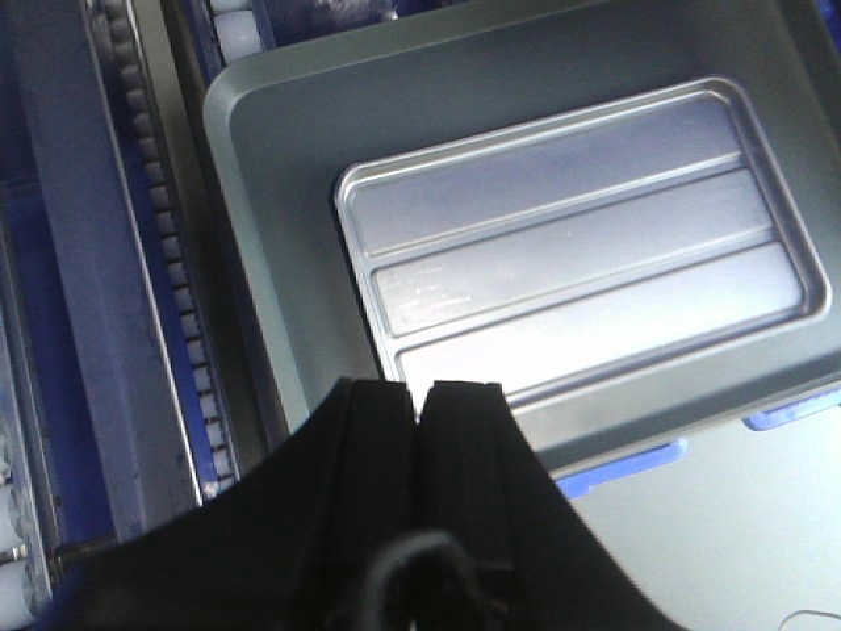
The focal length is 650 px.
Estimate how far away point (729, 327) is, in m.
0.337
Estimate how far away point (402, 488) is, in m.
0.082
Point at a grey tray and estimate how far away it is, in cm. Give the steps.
Pixel: (544, 257)
Opposite edges: (366, 307), (787, 194)
Size in pixels = sqrt((787 - 366)^2 + (307 - 194)^2) = 436 px
Real size ≈ 23.2 cm
Depth = focal length * real size / size in pixels = 650 * 23.2 / 436 = 34.6 cm
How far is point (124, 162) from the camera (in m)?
0.312
